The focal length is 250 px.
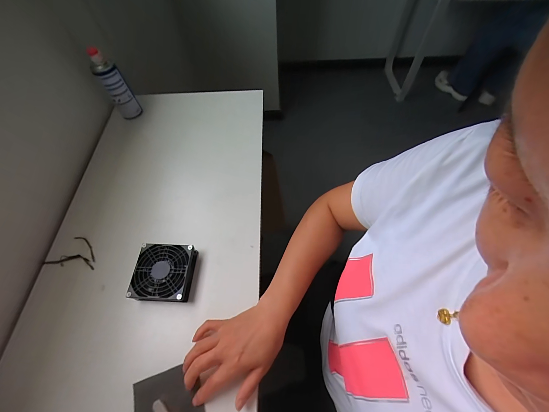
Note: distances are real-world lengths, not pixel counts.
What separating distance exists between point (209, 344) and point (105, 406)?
0.586ft

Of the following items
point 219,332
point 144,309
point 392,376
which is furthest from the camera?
point 144,309

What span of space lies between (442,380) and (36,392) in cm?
54.2

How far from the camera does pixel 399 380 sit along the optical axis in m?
0.242

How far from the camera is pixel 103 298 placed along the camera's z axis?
432 mm

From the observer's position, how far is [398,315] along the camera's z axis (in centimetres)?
24.9

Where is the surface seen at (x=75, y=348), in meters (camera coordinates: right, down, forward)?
(-0.323, 0.231, 0.406)

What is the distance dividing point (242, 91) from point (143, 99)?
26.2 centimetres

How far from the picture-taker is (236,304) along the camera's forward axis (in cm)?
42.1

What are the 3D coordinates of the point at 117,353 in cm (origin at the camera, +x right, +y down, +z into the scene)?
(-24.7, 23.1, 39.3)

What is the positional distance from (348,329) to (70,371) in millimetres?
430

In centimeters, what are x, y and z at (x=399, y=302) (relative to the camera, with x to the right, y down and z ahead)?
(12.5, 9.7, 25.1)

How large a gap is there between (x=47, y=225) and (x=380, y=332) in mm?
627

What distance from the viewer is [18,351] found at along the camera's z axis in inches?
15.96

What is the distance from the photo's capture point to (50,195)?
0.514 m

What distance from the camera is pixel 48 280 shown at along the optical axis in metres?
0.449

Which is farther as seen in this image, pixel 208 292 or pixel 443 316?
pixel 208 292

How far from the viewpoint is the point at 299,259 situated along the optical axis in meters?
0.408

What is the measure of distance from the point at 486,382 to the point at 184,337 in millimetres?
376

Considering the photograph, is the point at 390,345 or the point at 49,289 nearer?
the point at 390,345

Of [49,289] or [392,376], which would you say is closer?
[392,376]

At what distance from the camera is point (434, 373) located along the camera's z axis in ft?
0.693

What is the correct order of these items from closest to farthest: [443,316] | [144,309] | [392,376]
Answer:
1. [443,316]
2. [392,376]
3. [144,309]
